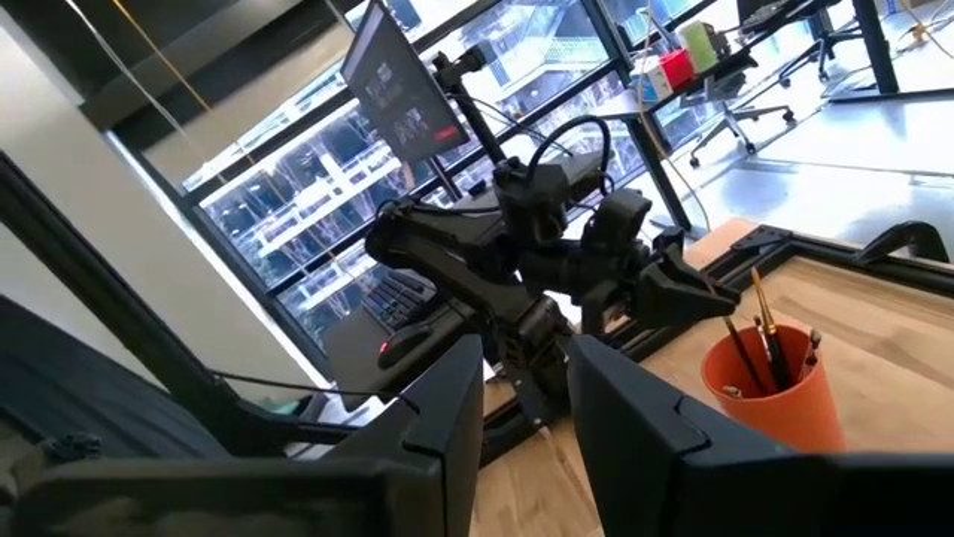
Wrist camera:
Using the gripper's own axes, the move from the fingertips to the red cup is 8.3 inches to the right, 6.5 inches down and 7.5 inches forward.
